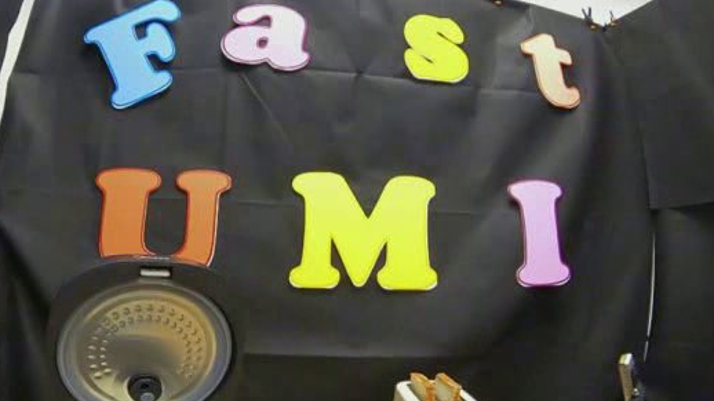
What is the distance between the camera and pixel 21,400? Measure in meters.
Its depth is about 0.712 m.
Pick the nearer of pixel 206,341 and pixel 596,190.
Pixel 206,341 is closest.
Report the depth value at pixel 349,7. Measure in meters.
It's about 1.097 m away.
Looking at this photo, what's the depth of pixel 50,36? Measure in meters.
The depth is 0.898 m.
